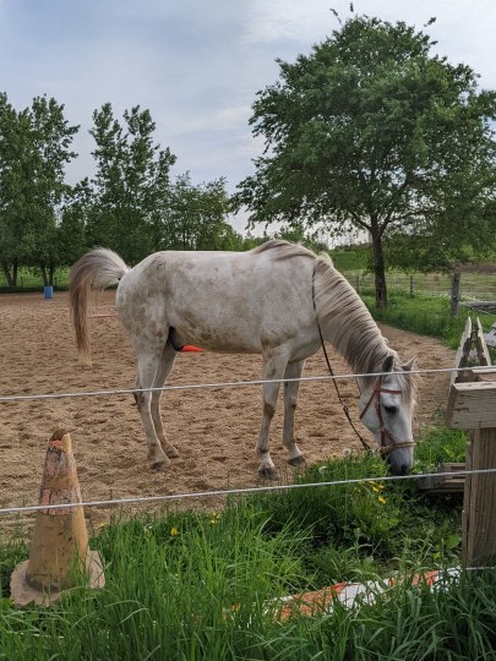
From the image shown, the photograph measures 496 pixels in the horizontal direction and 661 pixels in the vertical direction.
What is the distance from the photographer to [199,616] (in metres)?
2.02

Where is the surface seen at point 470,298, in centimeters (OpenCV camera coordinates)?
(625, -91, 1749)

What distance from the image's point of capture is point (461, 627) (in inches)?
82.9

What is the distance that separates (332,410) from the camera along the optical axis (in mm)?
7003

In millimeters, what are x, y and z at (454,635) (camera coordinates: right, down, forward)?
(685, 1012, 2041)

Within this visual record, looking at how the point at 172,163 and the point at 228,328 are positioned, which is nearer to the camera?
the point at 228,328

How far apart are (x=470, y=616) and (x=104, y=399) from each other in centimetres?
628

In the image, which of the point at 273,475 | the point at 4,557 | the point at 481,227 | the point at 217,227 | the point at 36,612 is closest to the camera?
the point at 36,612

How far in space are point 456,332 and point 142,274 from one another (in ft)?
25.2

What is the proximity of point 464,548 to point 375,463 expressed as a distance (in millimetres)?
1957

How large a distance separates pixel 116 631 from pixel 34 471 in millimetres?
3448

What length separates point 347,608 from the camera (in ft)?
6.91

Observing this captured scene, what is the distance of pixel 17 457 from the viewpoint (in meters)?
5.48

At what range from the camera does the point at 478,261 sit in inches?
687

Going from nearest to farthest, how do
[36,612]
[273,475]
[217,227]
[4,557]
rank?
[36,612] < [4,557] < [273,475] < [217,227]

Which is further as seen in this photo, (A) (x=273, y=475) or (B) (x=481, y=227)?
(B) (x=481, y=227)

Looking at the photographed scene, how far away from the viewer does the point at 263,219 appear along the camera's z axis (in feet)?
61.4

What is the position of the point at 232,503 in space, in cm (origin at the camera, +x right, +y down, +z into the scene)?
(-9, 96, 342)

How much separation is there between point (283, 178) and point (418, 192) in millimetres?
3651

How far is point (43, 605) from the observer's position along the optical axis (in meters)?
2.17

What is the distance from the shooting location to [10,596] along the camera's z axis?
2.50 meters

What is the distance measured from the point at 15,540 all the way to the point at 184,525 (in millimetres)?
914
